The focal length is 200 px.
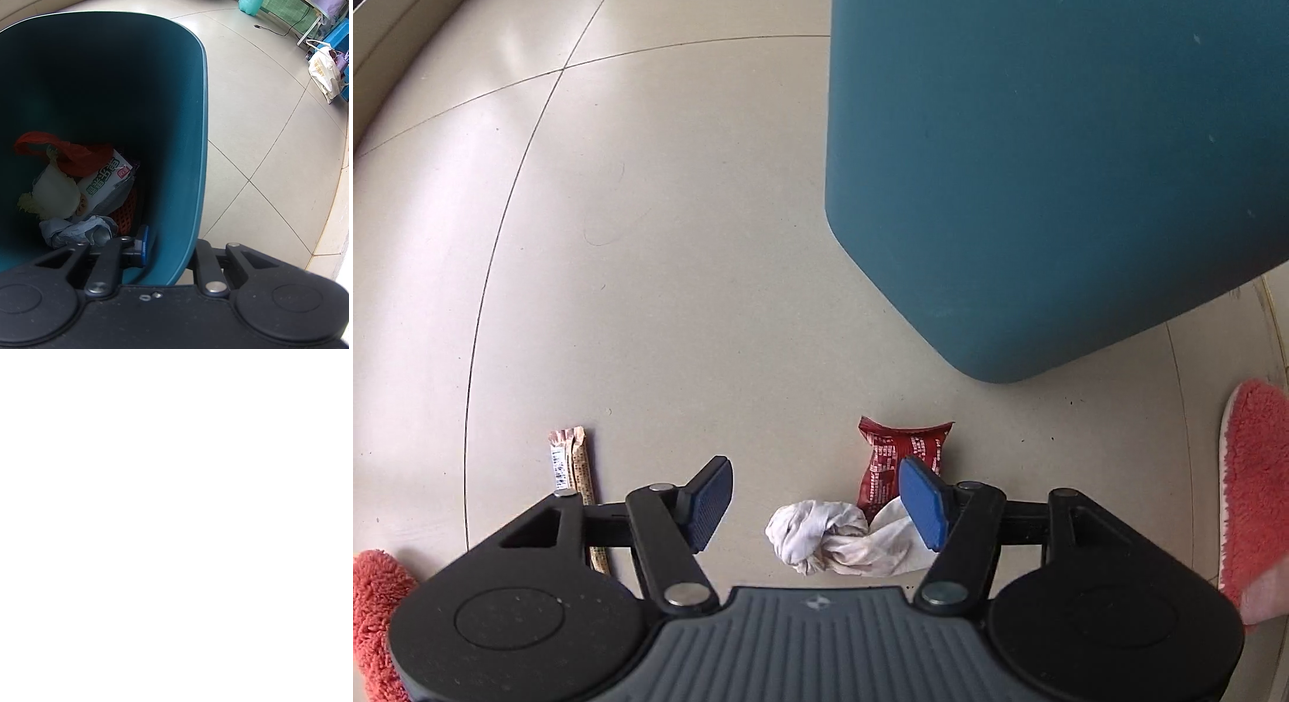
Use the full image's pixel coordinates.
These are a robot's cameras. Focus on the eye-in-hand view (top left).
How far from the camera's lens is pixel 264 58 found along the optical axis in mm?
675

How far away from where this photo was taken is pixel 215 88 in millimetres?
536

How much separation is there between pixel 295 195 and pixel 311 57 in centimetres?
92.3

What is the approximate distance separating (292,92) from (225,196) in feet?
1.794

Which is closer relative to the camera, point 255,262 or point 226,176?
point 255,262

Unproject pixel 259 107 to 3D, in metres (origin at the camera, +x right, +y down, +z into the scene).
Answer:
(0.260, -0.207, 0.550)

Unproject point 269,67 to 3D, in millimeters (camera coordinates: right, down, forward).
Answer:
(385, -433, 654)

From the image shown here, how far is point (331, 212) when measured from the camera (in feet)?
1.576

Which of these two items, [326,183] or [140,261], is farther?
[326,183]

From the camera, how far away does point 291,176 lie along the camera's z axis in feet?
1.621

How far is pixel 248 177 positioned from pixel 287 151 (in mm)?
183

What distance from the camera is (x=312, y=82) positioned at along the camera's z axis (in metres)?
0.718

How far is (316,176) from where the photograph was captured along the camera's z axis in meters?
0.521

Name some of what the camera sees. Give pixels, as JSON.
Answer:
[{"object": "red bag", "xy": [77, 155]}, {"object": "teal bin", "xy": [184, 134]}]

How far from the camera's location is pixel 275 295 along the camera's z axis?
0.047 metres

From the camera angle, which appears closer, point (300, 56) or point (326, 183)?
point (326, 183)

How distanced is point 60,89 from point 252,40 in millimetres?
891

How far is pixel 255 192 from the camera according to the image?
452mm
